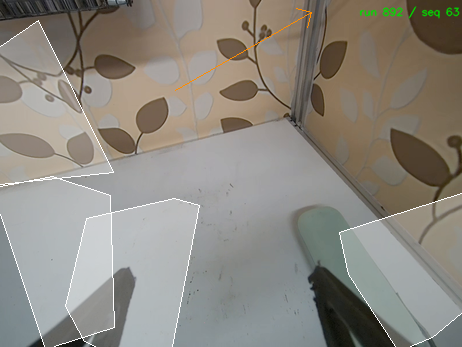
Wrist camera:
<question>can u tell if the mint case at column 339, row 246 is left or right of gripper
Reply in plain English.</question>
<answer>To bring the tool in line with the mint case at column 339, row 246, nudge it right.</answer>
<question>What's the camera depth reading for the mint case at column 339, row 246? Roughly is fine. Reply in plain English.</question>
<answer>Measured from the camera, the mint case at column 339, row 246 is 0.27m away.</answer>
